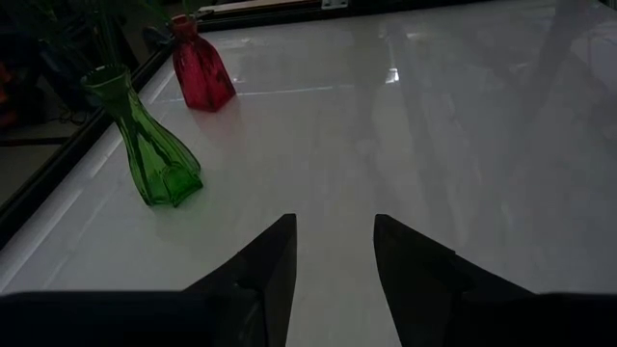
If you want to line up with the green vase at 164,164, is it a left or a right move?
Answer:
Left.
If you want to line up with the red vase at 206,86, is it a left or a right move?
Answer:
Left.
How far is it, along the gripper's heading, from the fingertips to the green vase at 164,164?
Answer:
17.7 centimetres.
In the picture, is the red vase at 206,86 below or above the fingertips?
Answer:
Above.
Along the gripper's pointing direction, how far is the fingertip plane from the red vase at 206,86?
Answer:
31.2 centimetres.
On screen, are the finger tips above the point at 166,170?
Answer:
No.
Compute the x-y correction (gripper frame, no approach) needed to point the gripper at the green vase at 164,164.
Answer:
14.6 centimetres to the left; 3.2 centimetres down.
